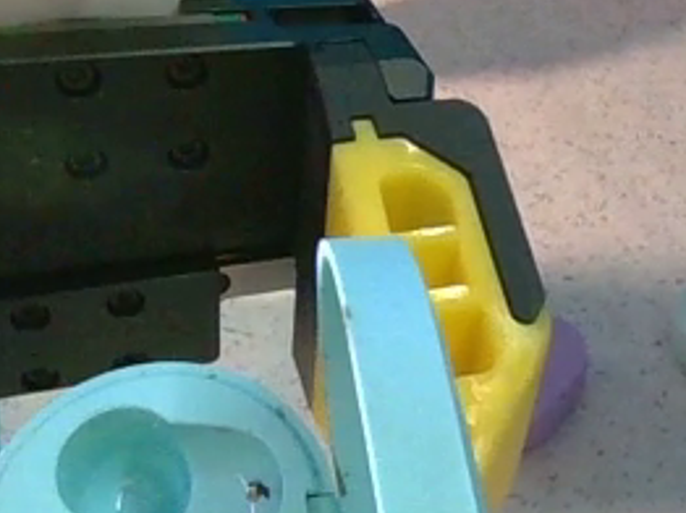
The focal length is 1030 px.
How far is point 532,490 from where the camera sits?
1.267ft

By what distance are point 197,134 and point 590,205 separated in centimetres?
35.5

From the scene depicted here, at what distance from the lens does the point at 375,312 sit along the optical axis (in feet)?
0.306

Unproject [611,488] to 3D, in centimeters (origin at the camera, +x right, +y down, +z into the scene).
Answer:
(10.2, 8.8, 38.1)

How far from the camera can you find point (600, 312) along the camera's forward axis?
44.5cm

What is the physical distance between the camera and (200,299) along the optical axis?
0.615 ft

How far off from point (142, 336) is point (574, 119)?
1.322 ft

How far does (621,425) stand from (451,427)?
336 mm

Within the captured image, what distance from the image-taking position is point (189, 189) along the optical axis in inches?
6.99

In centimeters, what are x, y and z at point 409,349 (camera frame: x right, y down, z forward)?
(0.6, 0.8, 9.0)

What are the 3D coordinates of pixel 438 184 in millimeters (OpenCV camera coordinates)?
(15, -11, 159)

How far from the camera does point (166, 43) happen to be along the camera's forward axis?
16.1cm

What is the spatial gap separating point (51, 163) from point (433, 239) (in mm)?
62

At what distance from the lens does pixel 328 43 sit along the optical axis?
17.0 cm

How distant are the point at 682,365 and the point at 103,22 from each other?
1.041 ft

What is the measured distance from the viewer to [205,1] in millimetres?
172

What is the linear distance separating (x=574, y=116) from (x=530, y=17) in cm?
10.8

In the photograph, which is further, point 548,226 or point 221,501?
point 548,226

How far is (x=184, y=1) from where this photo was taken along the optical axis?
0.171m
